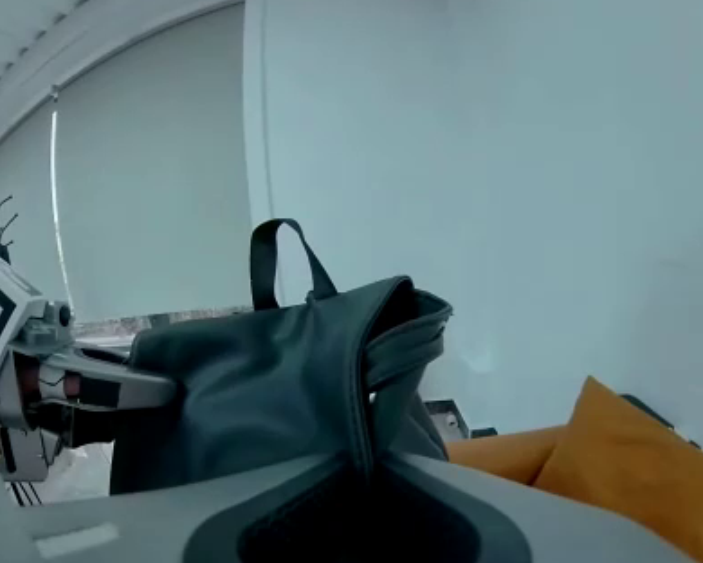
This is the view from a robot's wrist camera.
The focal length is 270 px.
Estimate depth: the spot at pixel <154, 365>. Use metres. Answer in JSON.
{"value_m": 0.189}
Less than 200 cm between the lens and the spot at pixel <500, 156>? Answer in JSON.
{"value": true}
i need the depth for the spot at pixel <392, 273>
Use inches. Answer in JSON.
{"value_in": 51.6}
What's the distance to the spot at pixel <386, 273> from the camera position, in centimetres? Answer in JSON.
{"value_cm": 131.2}
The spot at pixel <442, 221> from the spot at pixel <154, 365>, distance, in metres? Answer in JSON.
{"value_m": 1.276}
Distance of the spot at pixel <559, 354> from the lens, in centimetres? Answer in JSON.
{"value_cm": 67.4}
